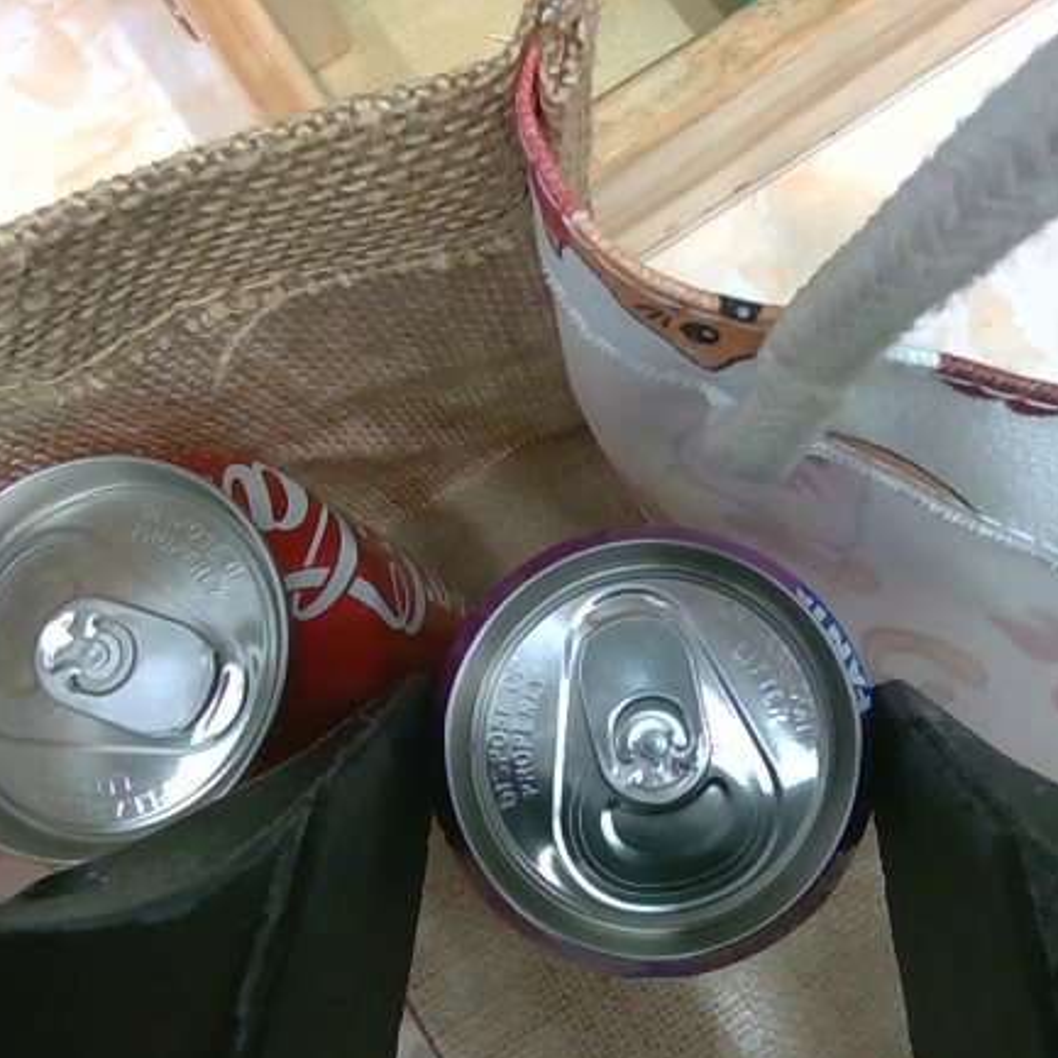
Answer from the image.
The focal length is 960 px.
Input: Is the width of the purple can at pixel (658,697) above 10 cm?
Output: Nope.
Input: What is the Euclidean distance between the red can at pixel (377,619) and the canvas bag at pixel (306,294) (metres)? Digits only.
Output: 0.045
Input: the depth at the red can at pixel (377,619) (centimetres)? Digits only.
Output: 13.5
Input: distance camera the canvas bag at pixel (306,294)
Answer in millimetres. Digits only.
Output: 117
